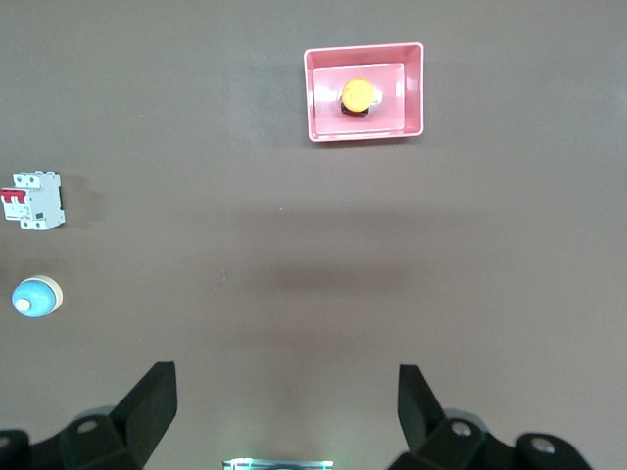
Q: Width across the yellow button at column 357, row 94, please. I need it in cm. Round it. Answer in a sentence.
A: From the image, the width of the yellow button at column 357, row 94 is estimated at 4cm.
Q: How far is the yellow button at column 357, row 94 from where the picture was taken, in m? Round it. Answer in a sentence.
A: The distance between the lens and the yellow button at column 357, row 94 is 0.45m.
